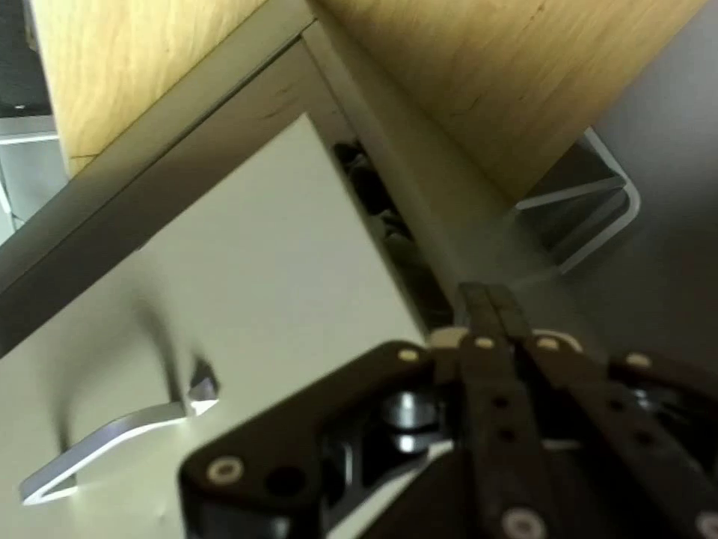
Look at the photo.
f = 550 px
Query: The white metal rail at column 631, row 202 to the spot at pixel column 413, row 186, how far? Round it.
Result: About 37 inches.
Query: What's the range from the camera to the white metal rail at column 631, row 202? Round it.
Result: Looks like 42 inches.
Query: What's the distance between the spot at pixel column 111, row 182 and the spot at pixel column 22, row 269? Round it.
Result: Just about 5 inches.
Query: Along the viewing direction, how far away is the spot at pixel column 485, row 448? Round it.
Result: Close to 3 inches.
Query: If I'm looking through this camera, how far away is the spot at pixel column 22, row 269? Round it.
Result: It's 18 inches away.
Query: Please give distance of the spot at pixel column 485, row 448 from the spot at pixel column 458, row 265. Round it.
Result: Looks like 7 inches.
